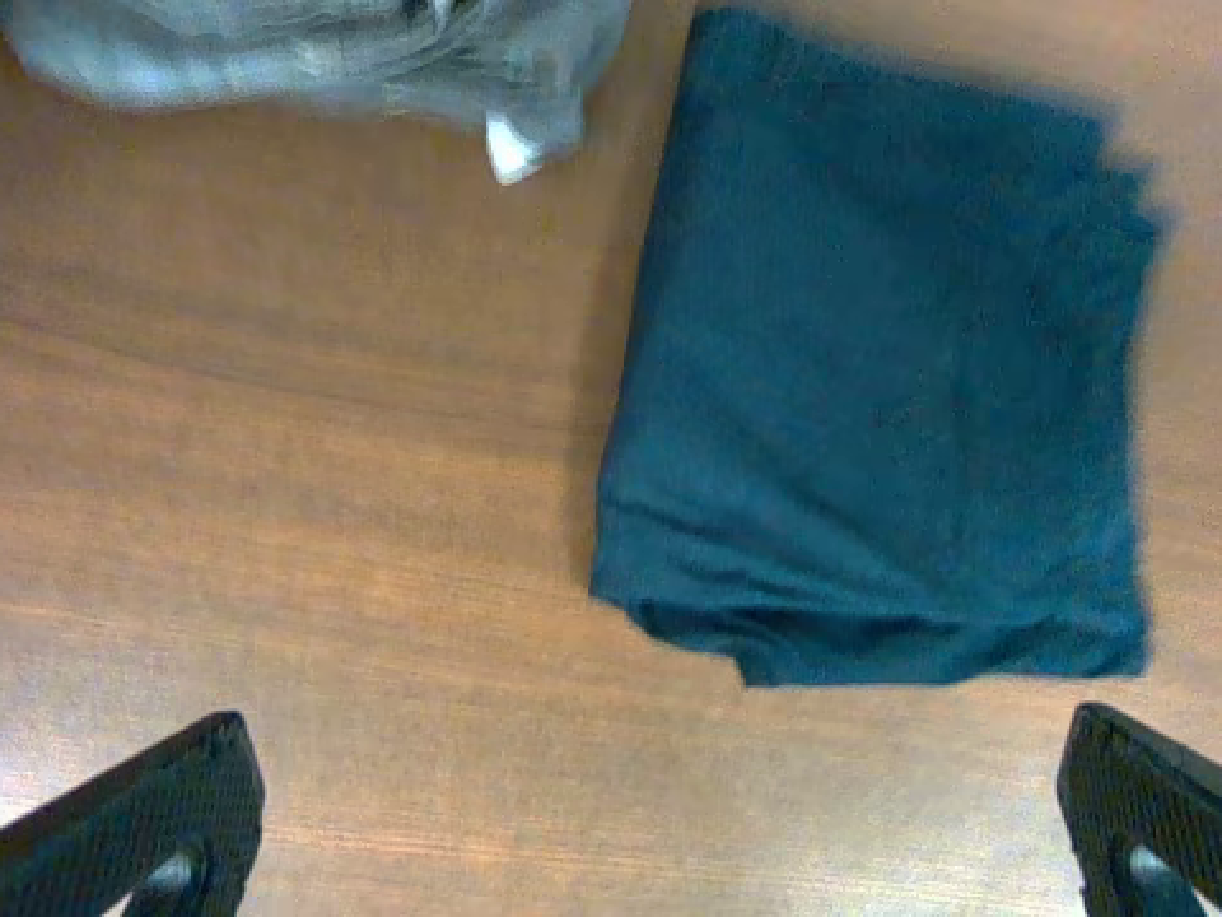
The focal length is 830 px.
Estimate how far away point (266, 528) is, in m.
0.350
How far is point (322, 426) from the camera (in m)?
0.361
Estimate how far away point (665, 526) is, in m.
0.350
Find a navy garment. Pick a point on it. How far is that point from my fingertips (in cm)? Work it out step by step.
Where the fingertips would meet: pixel (656, 752), depth ≈ 9.5 cm
Navy garment: pixel (864, 513), depth ≈ 36.3 cm
Ahead = object depth - fingertip depth = 36.3 - 9.5 = 26.8 cm
Right of the fingertips ≈ 8.8 cm
Down from the fingertips ≈ -1.0 cm
Total distance = √(ahead² + right² + down²) = √(26.8² + 8.8² + (-1.0)²) = 28.2 cm
